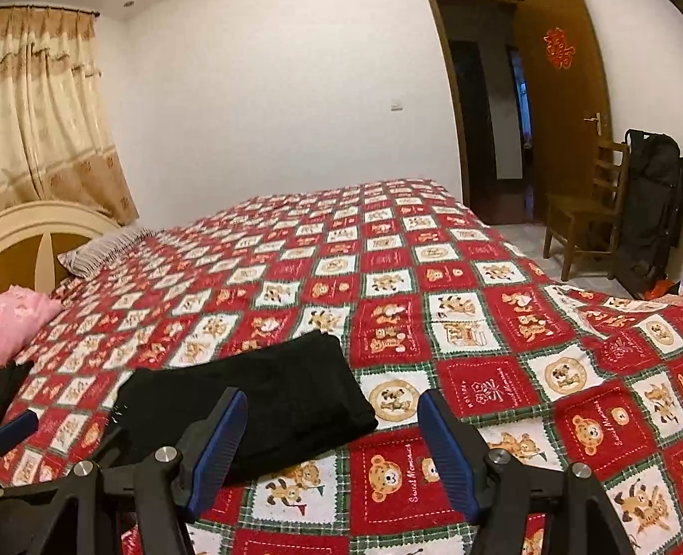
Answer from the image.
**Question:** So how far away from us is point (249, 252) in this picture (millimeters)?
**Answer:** Point (249, 252) lies at roughly 789 mm from the camera.

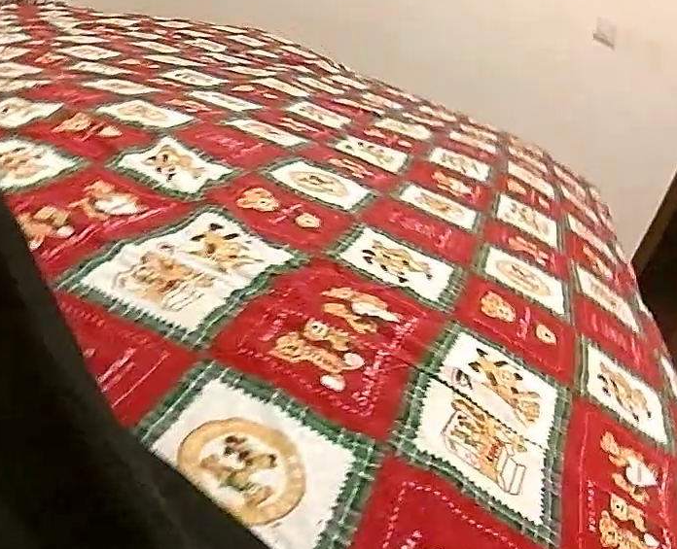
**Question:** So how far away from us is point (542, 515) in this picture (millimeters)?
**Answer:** Point (542, 515) lies at roughly 259 mm from the camera.

